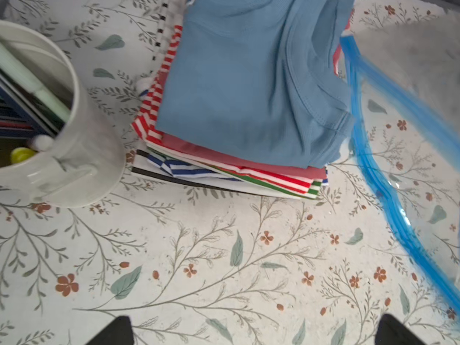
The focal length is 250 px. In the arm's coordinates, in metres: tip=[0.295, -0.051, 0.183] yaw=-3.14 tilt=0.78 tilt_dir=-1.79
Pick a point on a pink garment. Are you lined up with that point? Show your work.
Pink garment: at (176, 143)
Where the gripper would land if lowered vertically: (218, 289)
Error right in the picture ≈ -0.049 m
Error up in the picture ≈ 0.126 m
Picture right, in the arm's axes = (cos(yaw), sin(yaw)) = (cos(-3.14), sin(-3.14)) = (-1.000, -0.002)
Picture up, in the arm's axes = (-sin(yaw), cos(yaw)) = (0.002, -1.000)
Move = error right · picture right + error up · picture up = -0.049 · (-1.000, -0.002) + 0.126 · (0.002, -1.000) = (0.049, -0.126) m
Goal = tip + move = (0.295, -0.051) + (0.049, -0.126) = (0.344, -0.177) m
Length of the move = √(0.049² + (-0.126)²) = 0.135 m
Lined up (within 0.02 m)? 0.135 ≥ 0.02, so no
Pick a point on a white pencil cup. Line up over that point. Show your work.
White pencil cup: at (67, 177)
Where the gripper would land if lowered vertically: (218, 289)
Error right in the picture ≈ -0.111 m
Error up in the picture ≈ 0.075 m
Picture right, in the arm's axes = (cos(yaw), sin(yaw)) = (cos(-3.14), sin(-3.14)) = (-1.000, -0.002)
Picture up, in the arm's axes = (-sin(yaw), cos(yaw)) = (0.002, -1.000)
Move = error right · picture right + error up · picture up = -0.111 · (-1.000, -0.002) + 0.075 · (0.002, -1.000) = (0.111, -0.075) m
Goal = tip + move = (0.295, -0.051) + (0.111, -0.075) = (0.406, -0.126) m
Length of the move = √(0.111² + (-0.075)²) = 0.134 m
Already lined up (within 0.02 m)? 0.134 ≥ 0.02, so no
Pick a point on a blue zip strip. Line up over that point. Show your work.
Blue zip strip: at (443, 137)
Where the gripper would land if lowered vertically: (218, 289)
Error right in the picture ≈ 0.323 m
Error up in the picture ≈ 0.190 m
Picture right, in the arm's axes = (cos(yaw), sin(yaw)) = (cos(-3.14), sin(-3.14)) = (-1.000, -0.002)
Picture up, in the arm's axes = (-sin(yaw), cos(yaw)) = (0.002, -1.000)
Move = error right · picture right + error up · picture up = 0.323 · (-1.000, -0.002) + 0.190 · (0.002, -1.000) = (-0.323, -0.191) m
Goal = tip + move = (0.295, -0.051) + (-0.323, -0.191) = (-0.028, -0.242) m
Length of the move = √((-0.323)² + (-0.191)²) = 0.375 m
Already lined up (within 0.02 m)? 0.375 ≥ 0.02, so no
